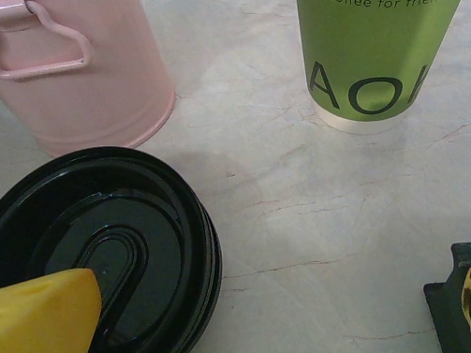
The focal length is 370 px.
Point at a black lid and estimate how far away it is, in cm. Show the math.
Location: (111, 212)
Endpoints: (17, 185), (204, 327)
Size in pixels = √((204 - 17)² + (327 - 185)²) = 235 px
Actual size ≈ 9.1 cm
Depth = focal length · actual size / size in pixels = 370 · 9.1 / 235 = 14.3 cm
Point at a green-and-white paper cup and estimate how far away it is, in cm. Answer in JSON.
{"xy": [377, 4], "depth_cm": 14.4}
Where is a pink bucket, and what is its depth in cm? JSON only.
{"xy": [69, 57], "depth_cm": 16.6}
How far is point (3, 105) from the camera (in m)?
0.257
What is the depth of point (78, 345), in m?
0.085
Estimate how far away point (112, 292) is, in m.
0.139
